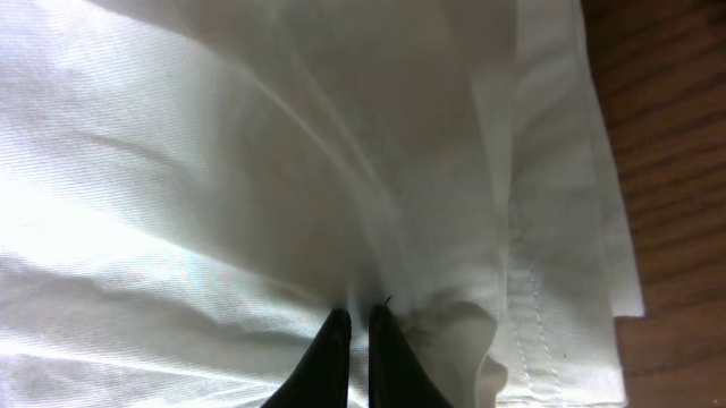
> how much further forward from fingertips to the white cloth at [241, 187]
Approximately 0.7 cm.
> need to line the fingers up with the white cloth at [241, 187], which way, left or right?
Going by the photo, left.
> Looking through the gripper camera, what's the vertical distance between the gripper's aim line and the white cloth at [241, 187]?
Jog 3.9 cm up.
